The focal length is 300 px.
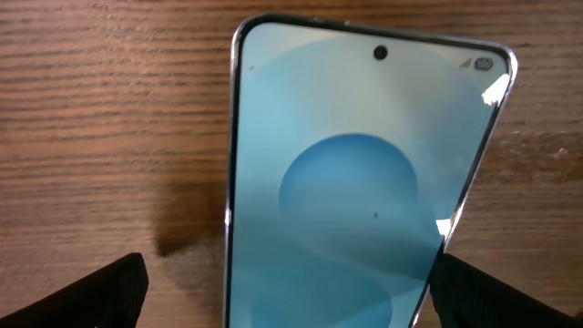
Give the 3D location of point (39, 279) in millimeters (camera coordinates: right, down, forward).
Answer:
(-93, 42, 108)

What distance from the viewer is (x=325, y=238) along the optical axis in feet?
0.323

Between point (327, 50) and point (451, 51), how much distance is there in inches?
1.32

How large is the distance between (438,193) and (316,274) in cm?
5.0

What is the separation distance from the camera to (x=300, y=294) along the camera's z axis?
0.356 feet

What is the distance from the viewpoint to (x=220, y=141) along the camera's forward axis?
0.292 feet

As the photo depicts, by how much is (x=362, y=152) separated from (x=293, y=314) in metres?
0.069

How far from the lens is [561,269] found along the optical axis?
0.109m

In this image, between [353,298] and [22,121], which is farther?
[353,298]

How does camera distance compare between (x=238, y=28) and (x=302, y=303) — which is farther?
(x=302, y=303)

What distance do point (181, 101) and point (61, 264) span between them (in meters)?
0.077

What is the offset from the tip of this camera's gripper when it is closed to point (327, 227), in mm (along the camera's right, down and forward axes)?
(13, -13, 2)

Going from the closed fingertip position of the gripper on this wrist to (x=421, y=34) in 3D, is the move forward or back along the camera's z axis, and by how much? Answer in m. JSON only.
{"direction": "back", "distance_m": 0.017}

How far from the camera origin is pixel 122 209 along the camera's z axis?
98 millimetres

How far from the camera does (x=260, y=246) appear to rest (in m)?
0.101

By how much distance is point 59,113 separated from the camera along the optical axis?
0.085 m

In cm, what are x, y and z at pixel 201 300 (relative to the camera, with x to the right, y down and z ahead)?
(-3.5, 5.2, 11.3)

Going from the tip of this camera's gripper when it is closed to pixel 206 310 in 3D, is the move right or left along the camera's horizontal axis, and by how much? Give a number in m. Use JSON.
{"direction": "left", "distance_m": 0.033}

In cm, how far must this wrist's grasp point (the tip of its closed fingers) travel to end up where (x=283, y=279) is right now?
1.3

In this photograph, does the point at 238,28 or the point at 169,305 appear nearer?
the point at 238,28

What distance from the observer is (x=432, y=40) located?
7.9 cm

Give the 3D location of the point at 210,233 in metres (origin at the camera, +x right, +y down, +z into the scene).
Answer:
(-0.028, 0.024, 0.101)

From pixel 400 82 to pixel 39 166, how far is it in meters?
0.112

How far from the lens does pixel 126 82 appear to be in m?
0.082

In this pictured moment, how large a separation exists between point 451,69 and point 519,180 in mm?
46
